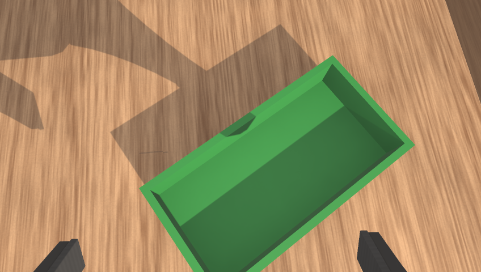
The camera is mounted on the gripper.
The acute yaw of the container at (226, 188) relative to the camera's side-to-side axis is 37°.
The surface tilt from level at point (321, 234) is 0°.
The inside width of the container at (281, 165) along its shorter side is 5.0 cm.
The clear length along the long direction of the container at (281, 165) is 10.4 cm.
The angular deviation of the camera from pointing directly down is 17°.
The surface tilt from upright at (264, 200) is 90°.
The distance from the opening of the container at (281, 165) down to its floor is 1.8 cm.
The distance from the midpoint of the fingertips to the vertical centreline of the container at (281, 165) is 4.2 cm.
